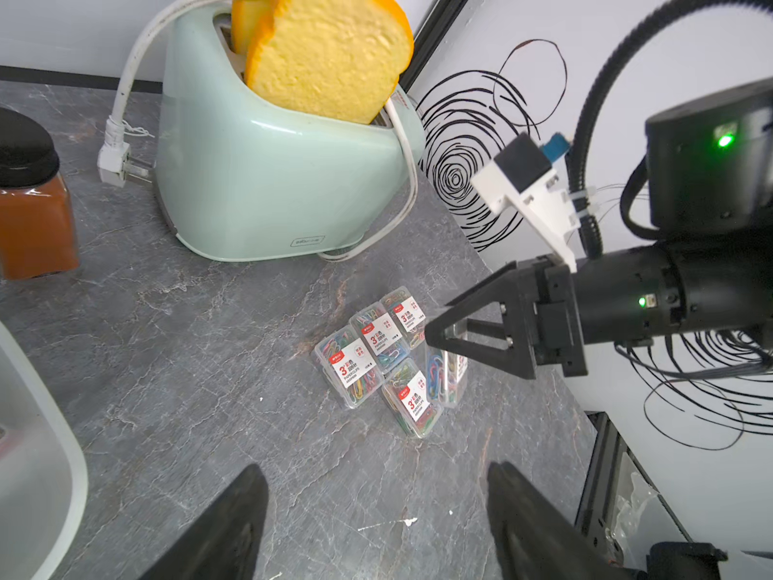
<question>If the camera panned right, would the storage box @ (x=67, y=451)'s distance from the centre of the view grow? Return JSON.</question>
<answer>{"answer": "yes"}</answer>
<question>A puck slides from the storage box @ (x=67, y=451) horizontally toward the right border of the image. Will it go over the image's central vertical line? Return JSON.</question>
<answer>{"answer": "yes"}</answer>
